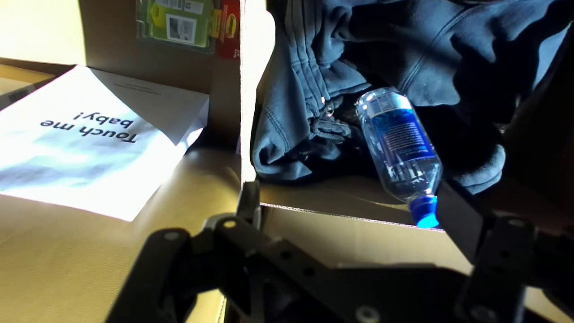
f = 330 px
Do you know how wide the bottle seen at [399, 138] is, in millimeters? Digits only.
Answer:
68
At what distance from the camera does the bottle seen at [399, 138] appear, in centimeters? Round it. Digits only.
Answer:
37
